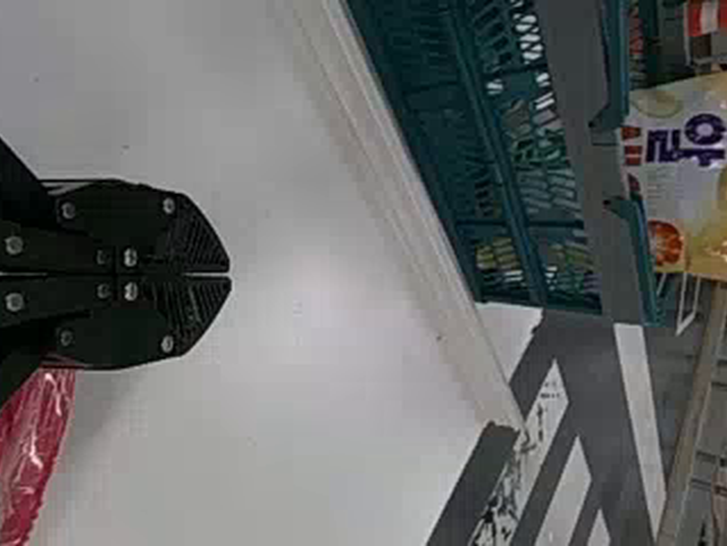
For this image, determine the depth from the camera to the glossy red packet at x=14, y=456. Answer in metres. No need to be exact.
The depth is 0.19 m.
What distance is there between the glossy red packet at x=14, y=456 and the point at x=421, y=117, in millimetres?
Looks like 304 mm.
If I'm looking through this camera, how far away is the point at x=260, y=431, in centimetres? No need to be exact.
Roughly 30 cm.
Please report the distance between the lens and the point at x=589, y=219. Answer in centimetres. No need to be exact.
I'd estimate 33 cm.
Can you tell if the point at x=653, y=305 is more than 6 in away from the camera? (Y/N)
Y.
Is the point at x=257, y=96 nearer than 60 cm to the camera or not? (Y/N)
Y.
